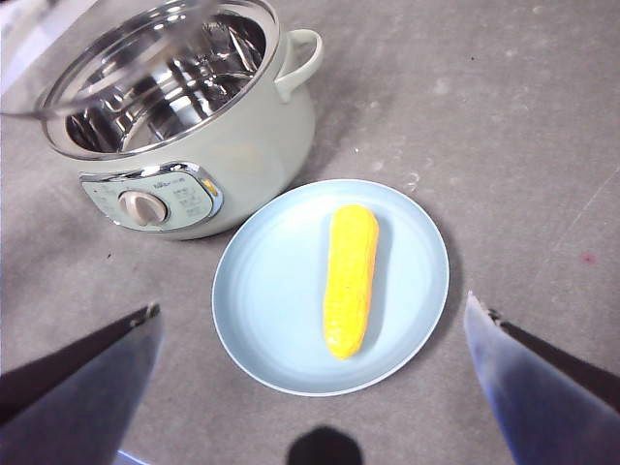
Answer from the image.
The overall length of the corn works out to 129 mm.
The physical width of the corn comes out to 37 mm.
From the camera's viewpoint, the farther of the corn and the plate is the plate.
